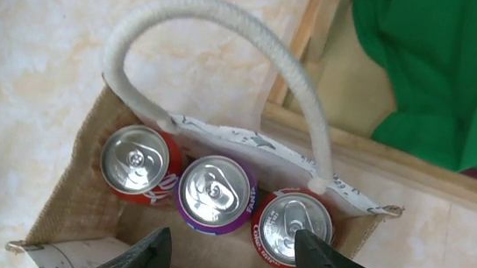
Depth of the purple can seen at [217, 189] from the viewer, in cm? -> Approximately 25.9 cm.
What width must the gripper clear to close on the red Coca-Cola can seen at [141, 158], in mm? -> 61 mm, roughly.
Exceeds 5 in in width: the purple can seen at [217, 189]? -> No
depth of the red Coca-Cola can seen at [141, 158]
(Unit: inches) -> Its depth is about 10.4 in.
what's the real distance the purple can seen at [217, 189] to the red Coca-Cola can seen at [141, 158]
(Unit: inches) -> I'd say 2.5 in.
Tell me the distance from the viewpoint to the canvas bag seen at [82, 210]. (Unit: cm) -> I'd estimate 26.3 cm.
